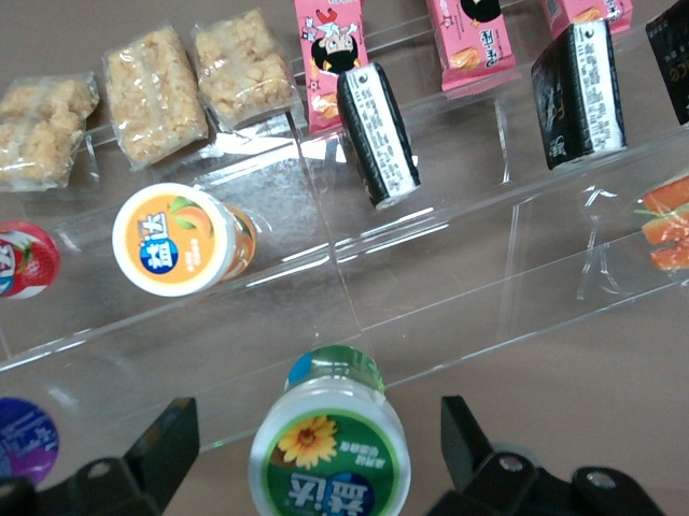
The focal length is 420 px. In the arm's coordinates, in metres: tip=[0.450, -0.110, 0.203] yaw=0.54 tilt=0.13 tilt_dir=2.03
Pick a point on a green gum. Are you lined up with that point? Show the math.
Green gum: at (329, 457)
Where the gripper would land: (323, 400)
Gap right in the picture: about 0.003 m
Gap up in the picture: about -0.012 m
Picture right, in the arm's axes = (cos(yaw), sin(yaw)) = (cos(0.54), sin(0.54)) = (0.858, 0.514)
Picture up, in the arm's axes = (-sin(yaw), cos(yaw)) = (-0.514, 0.858)
Move = gap right * picture right + gap up * picture up = 0.003 * (0.858, 0.514) + (-0.012) * (-0.514, 0.858) = (0.009, -0.009) m
Target = tip + move = (0.450, -0.110) + (0.009, -0.009) = (0.459, -0.119) m
Distance to move = sqrt(0.009^2 + (-0.009)^2) = 0.013 m
Lined up (within 0.02 m)? 0.013 < 0.02, so yes
